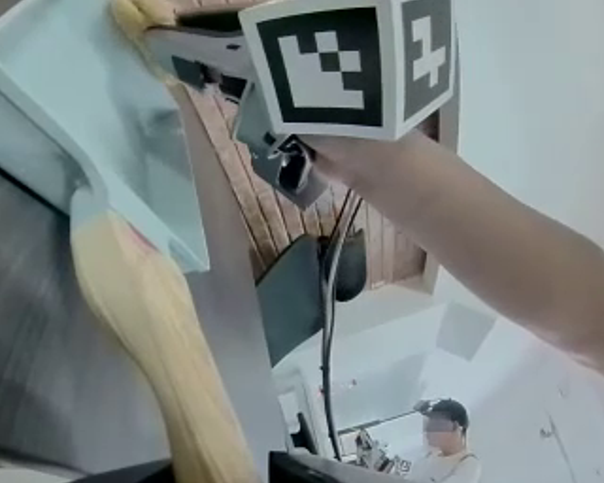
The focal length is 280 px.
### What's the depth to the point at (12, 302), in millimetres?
59 millimetres

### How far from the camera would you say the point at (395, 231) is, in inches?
46.4 inches

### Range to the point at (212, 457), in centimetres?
6.3 centimetres

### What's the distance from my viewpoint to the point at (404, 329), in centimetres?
128.5 centimetres

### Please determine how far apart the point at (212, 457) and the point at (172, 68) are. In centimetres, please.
23.4 centimetres

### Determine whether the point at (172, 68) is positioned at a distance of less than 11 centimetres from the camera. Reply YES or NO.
NO

